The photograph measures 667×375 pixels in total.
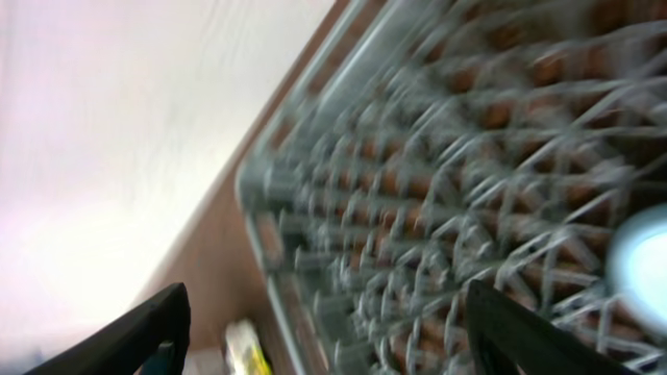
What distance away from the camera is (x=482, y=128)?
12.49 inches

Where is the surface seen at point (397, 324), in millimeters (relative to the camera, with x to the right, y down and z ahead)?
(74, 152, 369)

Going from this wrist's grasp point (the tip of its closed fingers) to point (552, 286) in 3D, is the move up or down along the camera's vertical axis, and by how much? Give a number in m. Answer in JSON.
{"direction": "down", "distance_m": 0.046}

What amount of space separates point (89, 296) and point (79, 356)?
3.461 ft

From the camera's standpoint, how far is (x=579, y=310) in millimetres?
253

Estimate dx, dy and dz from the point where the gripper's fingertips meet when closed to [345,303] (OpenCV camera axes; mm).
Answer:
(20, 116, 337)

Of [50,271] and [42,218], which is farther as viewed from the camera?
[50,271]

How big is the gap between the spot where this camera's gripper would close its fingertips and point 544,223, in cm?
25.1

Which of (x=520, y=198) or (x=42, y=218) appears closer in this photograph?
(x=520, y=198)

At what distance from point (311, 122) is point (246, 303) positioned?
0.363 meters

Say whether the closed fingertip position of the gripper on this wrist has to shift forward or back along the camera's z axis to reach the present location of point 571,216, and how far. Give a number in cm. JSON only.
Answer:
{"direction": "forward", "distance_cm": 16.7}

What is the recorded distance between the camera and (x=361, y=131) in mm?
422

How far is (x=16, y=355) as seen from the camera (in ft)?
3.035

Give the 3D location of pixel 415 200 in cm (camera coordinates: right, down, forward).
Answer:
(9.2, 1.6, 36.6)

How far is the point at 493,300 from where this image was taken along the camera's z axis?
8.8 centimetres

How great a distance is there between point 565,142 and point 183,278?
32.08 inches

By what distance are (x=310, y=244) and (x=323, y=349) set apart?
14.3cm

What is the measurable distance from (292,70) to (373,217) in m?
0.306

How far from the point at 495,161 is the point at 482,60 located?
3.85 inches

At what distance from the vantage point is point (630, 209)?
0.775 feet

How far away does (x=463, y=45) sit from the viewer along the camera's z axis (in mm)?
332

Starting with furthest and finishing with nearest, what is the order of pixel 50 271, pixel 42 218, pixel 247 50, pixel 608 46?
pixel 50 271 → pixel 42 218 → pixel 247 50 → pixel 608 46

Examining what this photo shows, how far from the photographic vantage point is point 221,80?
53.8 cm

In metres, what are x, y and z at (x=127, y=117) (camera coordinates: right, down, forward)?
(-0.316, -0.107, 0.524)

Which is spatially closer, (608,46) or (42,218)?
(608,46)

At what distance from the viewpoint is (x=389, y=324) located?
0.377m

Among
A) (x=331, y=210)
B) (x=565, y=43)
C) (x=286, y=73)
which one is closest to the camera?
(x=565, y=43)
